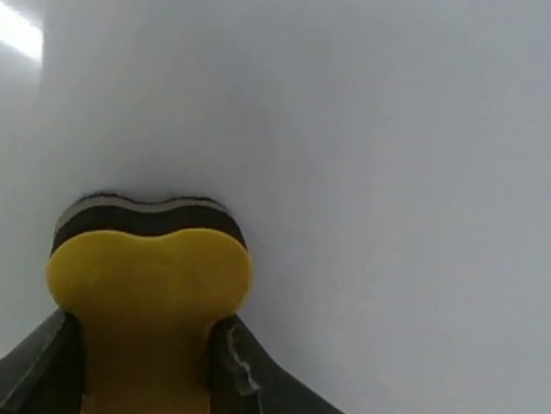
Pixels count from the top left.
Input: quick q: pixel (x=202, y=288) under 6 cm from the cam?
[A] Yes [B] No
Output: B
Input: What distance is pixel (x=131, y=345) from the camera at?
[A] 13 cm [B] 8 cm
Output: A
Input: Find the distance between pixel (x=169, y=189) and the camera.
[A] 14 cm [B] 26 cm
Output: A
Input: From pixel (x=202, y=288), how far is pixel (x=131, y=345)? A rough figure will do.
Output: 2 cm.
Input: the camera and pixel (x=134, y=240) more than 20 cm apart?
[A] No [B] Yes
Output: A
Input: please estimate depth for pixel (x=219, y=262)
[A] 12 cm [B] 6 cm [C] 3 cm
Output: A
